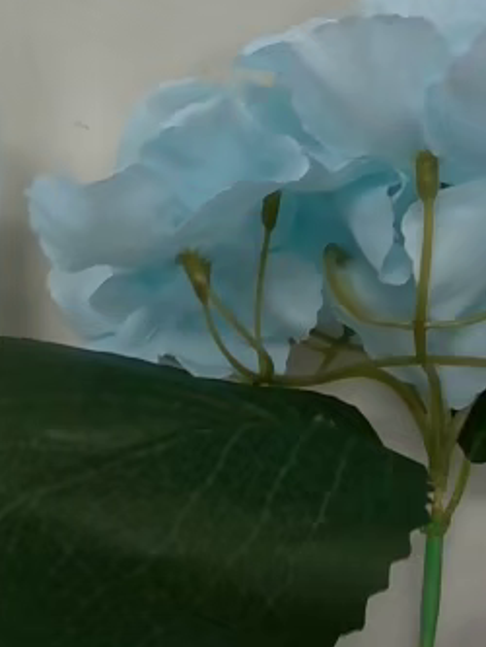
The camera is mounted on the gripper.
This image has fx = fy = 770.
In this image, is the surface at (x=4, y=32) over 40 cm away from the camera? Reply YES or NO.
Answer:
NO
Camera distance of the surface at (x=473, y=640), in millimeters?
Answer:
Approximately 190 mm.
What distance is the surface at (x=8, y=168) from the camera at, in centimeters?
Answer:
Depth: 19.5 cm.
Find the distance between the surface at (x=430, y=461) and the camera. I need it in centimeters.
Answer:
The surface at (x=430, y=461) sits about 18.5 cm away.
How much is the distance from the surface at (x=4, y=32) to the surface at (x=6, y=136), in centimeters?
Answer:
That's roughly 2.8 cm.
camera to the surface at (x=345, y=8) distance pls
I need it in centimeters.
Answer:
19.9 cm.
